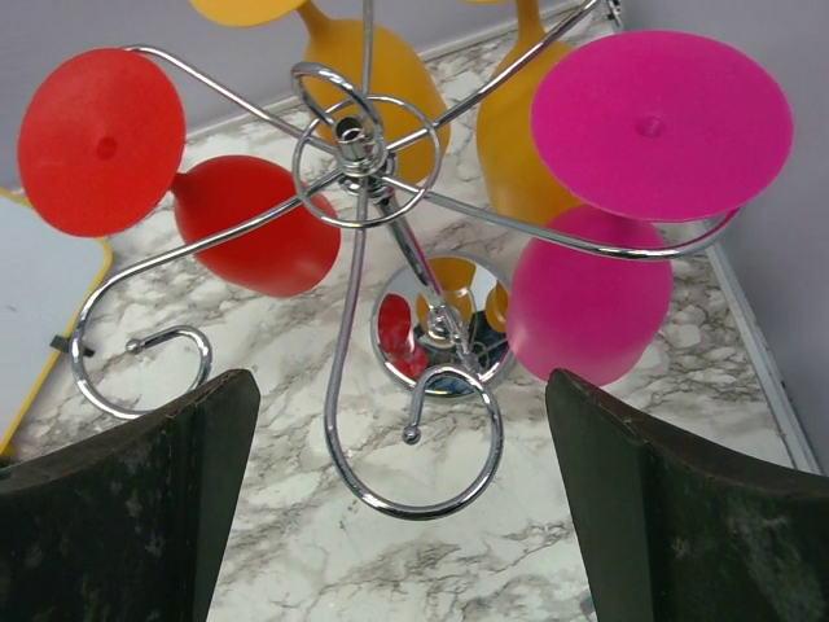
How far is the marble from the closed-fingertip point along each camera axis (x right, y up, z backward)? Report x, y, z in cm, measured from the fingertips.

(-9.3, -20.7, -32.5)

